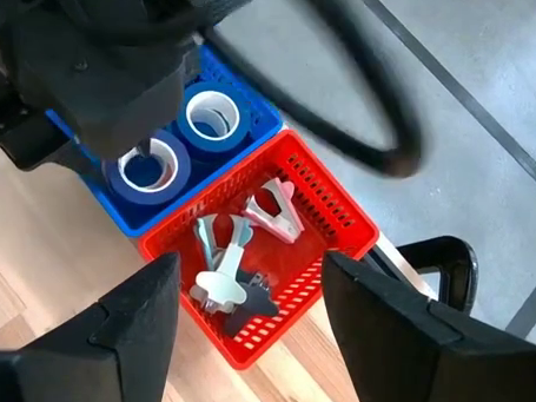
### How far do I need to slide sideways to line up with the red basket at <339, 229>, in centimeters?
right by 8.9 cm

### Tell me the sideways offset of the blue roll at <211, 123> relative to the end effector. In centimeters, please.
left by 1.8 cm

### From where this photo was taken, how far away is the red basket, in centimeters?
32.0 cm

### Depth estimate for the blue roll at <211, 123>, please. In centimeters, please.
31.8 cm

